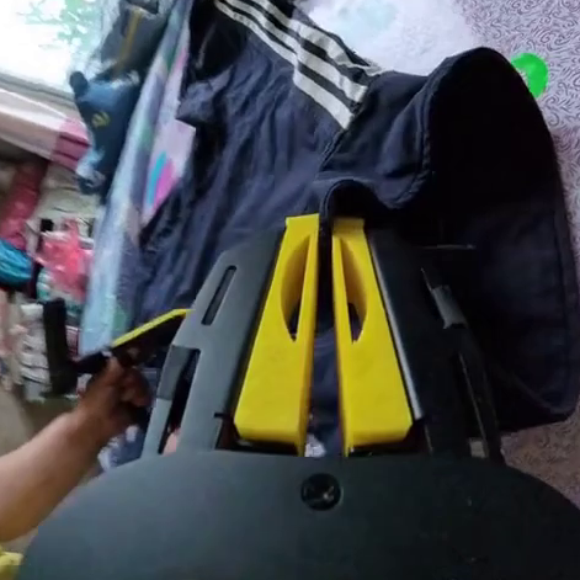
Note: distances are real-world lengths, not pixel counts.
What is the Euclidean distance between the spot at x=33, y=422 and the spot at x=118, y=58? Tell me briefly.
Looks like 2.781 m.
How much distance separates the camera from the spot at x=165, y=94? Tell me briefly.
Maybe 0.990 m.
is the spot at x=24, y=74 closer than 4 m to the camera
Yes
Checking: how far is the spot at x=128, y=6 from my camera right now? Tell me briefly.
0.963 m.
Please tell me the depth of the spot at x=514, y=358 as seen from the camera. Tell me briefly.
About 0.153 m.
